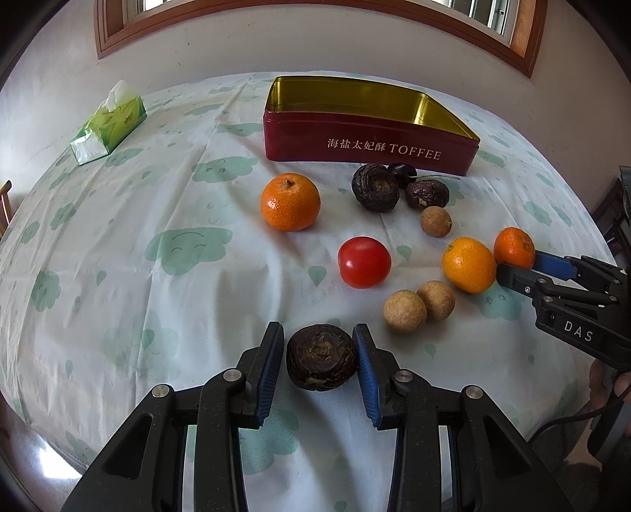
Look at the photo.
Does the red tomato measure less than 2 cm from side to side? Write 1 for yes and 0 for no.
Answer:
0
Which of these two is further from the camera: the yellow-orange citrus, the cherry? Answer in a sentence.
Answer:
Comparing how far the yellow-orange citrus and the cherry are from the camera, the farther is the cherry.
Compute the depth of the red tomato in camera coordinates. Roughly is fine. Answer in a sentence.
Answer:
The camera is separated from the red tomato by 13 cm.
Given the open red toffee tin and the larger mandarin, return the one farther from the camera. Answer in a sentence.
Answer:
Depth comparison of the open red toffee tin and the larger mandarin: the farther is the open red toffee tin.
